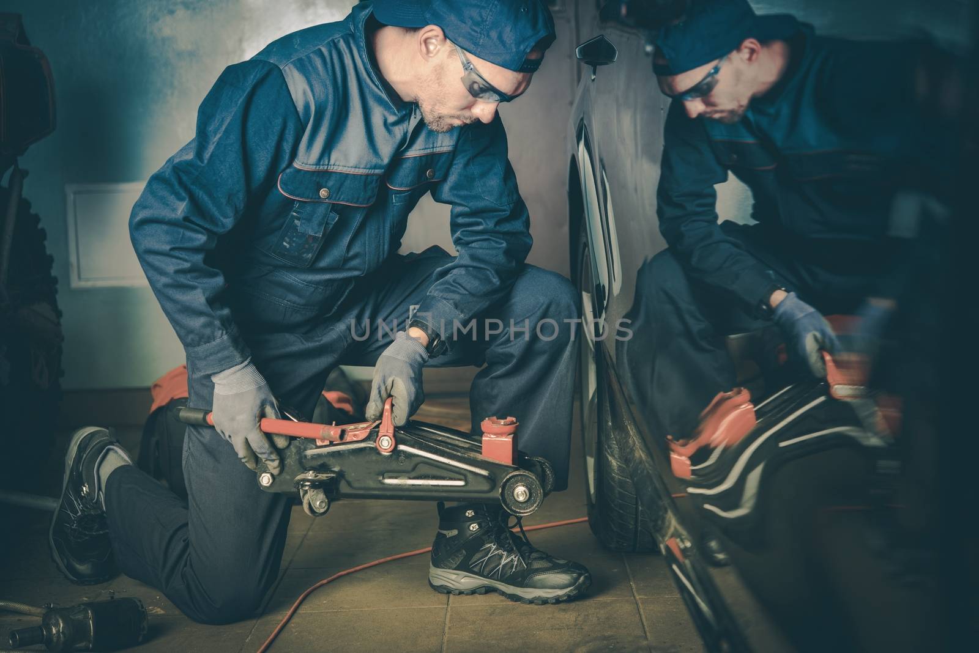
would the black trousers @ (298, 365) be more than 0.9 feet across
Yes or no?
yes
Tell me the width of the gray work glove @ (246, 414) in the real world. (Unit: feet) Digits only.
0.4
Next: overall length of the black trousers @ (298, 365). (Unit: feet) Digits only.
3.3
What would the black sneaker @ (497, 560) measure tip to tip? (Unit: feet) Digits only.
1.0
